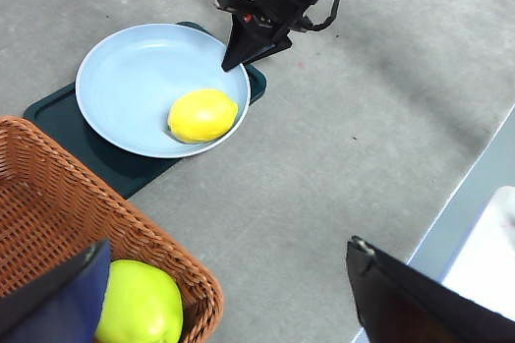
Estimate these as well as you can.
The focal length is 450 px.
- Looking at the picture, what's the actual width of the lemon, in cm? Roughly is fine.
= 8
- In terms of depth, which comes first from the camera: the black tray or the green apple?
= green apple
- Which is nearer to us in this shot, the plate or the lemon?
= lemon
